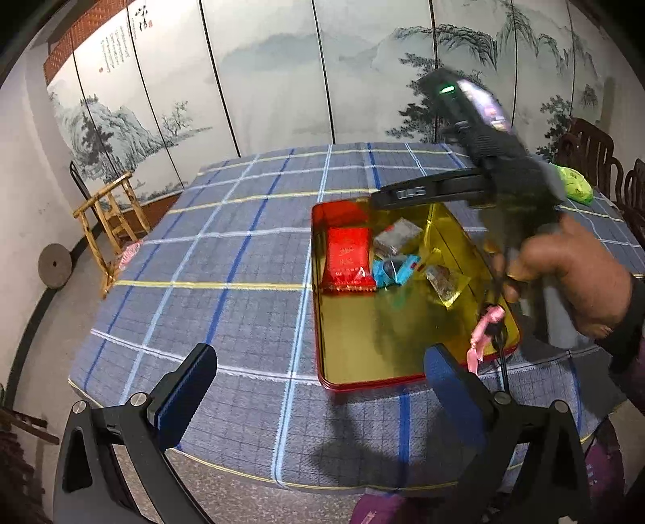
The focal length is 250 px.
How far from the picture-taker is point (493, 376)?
180mm

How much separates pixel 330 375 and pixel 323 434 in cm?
5.5

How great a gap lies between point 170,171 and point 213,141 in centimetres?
40.5

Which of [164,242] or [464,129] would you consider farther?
[164,242]

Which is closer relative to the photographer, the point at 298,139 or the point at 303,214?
the point at 303,214

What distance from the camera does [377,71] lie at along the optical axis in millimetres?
781

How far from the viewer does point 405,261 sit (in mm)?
254

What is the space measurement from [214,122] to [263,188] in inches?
35.63

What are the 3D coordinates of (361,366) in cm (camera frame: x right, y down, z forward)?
(3.7, 8.4, 21.4)

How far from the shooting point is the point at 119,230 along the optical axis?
0.968 m

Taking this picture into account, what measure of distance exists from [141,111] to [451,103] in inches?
63.54

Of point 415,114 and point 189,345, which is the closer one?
point 189,345

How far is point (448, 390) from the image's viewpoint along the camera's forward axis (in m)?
0.080

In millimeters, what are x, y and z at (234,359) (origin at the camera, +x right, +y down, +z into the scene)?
(-90, 88, 234)

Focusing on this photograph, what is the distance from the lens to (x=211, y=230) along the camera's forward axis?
0.403m

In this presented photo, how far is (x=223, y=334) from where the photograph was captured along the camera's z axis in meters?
0.257

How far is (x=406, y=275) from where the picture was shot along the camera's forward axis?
0.806ft

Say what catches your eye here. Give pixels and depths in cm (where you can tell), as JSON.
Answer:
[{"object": "teal packet", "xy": [393, 270], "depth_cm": 25.1}, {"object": "green packet", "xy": [574, 186]}, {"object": "red packet", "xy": [346, 258], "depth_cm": 28.7}, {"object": "grey foil packet", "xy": [397, 237], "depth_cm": 28.5}, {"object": "wooden chair", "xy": [113, 217]}, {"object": "red tin tray", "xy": [362, 350], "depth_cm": 22.6}]
